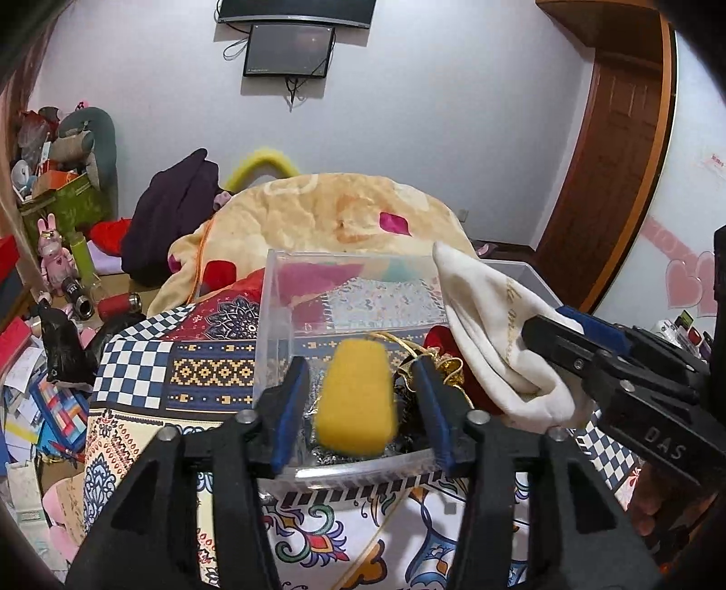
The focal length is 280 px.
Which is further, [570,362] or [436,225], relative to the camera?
[436,225]

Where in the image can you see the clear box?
(272, 290)

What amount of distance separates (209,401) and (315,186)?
2.094 feet

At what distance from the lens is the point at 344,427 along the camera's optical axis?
114mm

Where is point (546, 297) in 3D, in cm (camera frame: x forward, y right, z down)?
(23.1, 17.9, 0.5)

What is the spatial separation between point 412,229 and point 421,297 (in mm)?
507

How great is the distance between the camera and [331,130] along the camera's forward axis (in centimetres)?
126.0

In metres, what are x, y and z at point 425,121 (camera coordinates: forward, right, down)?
(1.328, 0.347, -0.960)

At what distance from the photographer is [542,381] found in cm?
10.8

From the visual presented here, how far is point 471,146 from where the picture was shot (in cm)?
147.9

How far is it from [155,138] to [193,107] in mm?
267

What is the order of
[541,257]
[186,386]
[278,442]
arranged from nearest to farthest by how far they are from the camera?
[278,442]
[186,386]
[541,257]

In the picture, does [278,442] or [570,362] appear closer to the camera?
[278,442]

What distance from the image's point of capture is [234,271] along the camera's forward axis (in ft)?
1.667

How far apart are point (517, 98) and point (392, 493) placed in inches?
81.15

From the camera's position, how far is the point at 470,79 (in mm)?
1178

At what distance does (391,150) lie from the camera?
141.0 centimetres

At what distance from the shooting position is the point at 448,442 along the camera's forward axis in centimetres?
6.9
